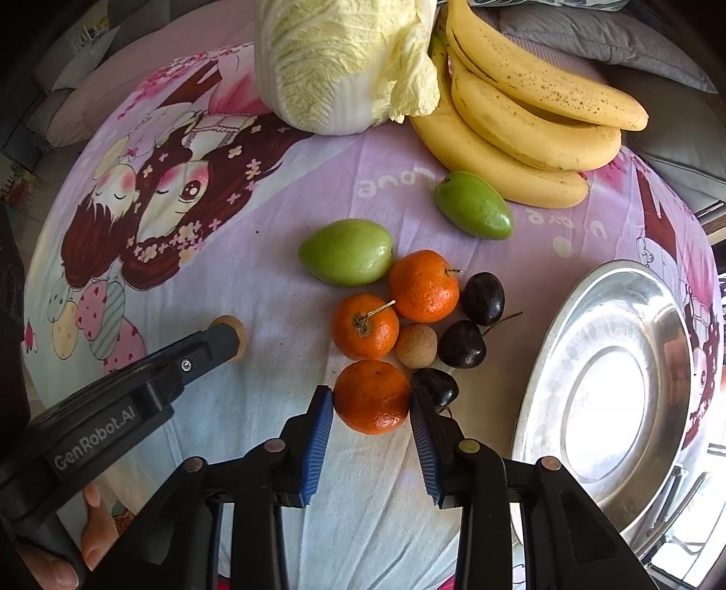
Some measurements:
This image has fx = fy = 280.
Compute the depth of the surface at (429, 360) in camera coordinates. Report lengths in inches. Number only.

6.0

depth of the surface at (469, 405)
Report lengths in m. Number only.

0.159

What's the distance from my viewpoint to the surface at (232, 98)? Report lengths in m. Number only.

0.200

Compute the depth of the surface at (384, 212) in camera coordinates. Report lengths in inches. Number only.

6.9

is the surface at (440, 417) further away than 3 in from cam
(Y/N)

Y

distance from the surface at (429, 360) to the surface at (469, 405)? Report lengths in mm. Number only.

43

